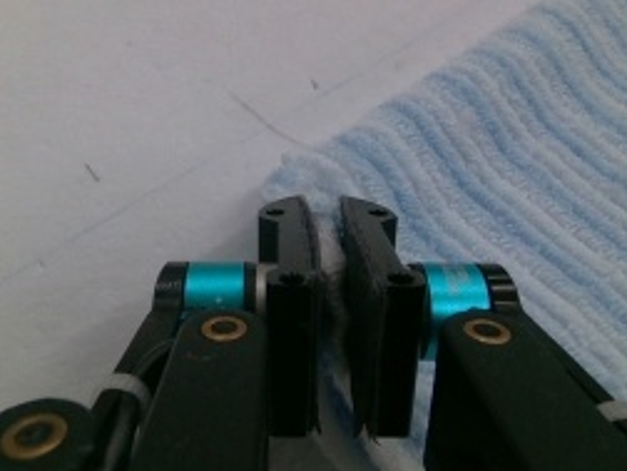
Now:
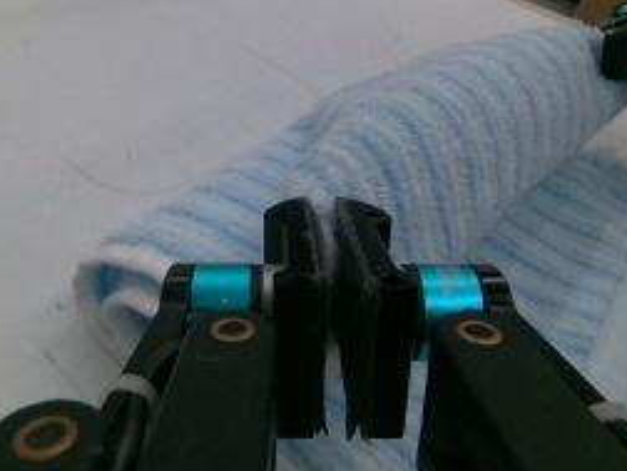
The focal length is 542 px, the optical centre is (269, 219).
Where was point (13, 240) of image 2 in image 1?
[171, 239]
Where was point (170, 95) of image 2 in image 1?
out of view
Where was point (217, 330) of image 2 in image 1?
on the gripper
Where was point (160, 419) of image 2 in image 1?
on the gripper
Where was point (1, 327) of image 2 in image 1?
hidden
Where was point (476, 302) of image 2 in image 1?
on the gripper
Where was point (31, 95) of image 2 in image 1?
out of view
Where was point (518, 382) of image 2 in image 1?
on the gripper
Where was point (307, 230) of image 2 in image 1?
on the gripper
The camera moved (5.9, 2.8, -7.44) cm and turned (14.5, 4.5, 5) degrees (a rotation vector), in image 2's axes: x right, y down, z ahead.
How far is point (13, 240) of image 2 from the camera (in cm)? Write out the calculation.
In image 1: (171, 239)
Lens distortion: small
Without the rotation = (171, 239) rotated by (-14.5, -4.5, -5) degrees = (129, 393)
Shift in y = 393 − 240 = 153 px
Pixels from centre = 393 − 219 = 174 px
Depth = (focal length × move down − pixels from centre × move ahead) ÷ shift = (542 × 2.8 − 174 × (-7.44)) ÷ 153 = (1517.6 − (-1294.56)) ÷ 153 = 2812.16 ÷ 153 = 18.4 cm
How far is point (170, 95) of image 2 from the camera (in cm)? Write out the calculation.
In image 1: out of view, so can't triangulate
Estimated depth ≈ 27.3 cm
